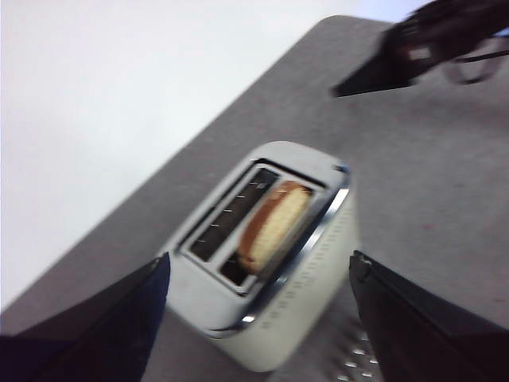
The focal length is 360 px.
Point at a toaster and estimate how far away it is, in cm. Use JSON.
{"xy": [257, 316], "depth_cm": 36.1}
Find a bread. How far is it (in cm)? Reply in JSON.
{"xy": [285, 204], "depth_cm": 38.5}
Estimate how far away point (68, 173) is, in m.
0.676
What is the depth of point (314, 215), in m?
0.405
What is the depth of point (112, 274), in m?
0.664
